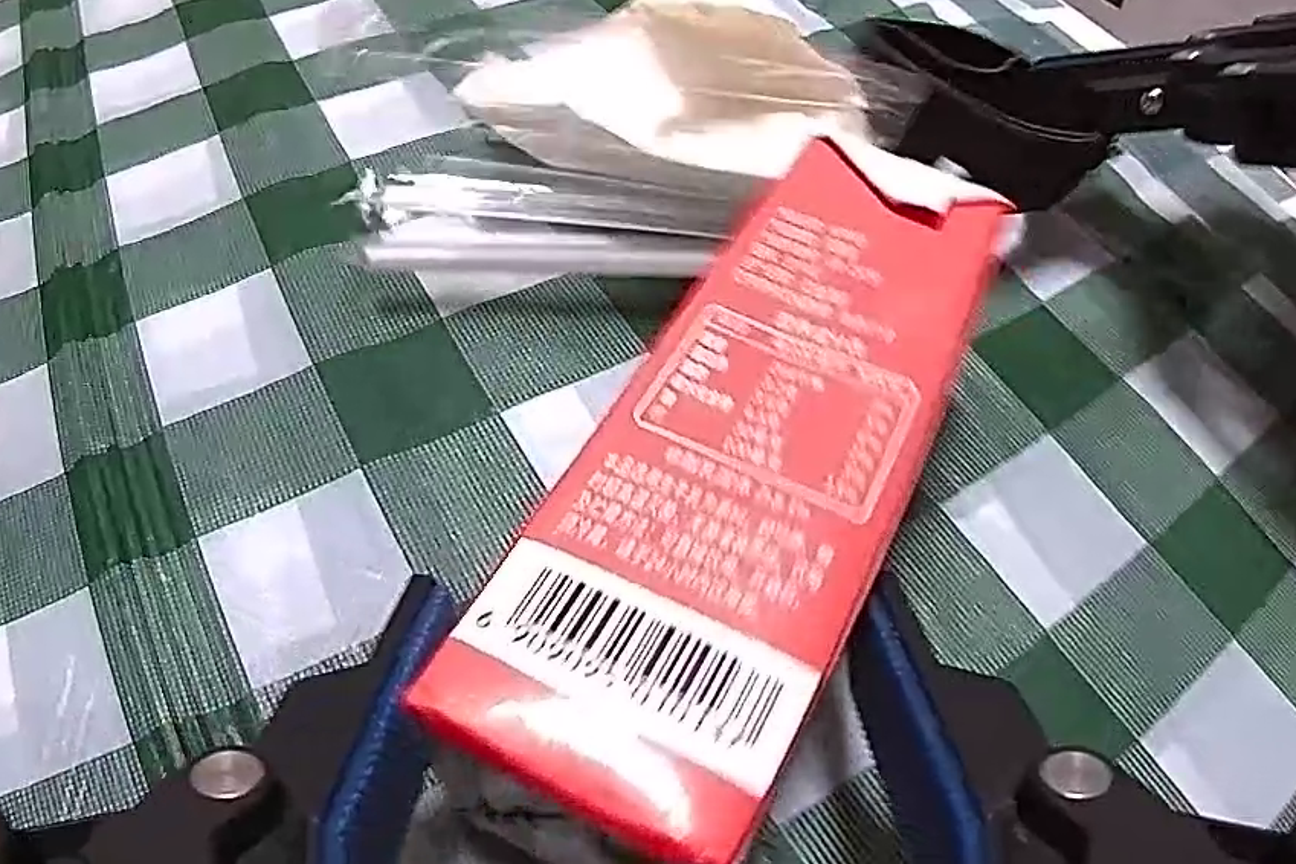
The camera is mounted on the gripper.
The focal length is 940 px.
What is the distance between the camera and the red carton at (x=641, y=660)? Answer in a sentence.
Relative to the camera, the red carton at (x=641, y=660) sits at a depth of 9.2 centimeters.
the red carton at (x=641, y=660) broader than 8 centimeters
no
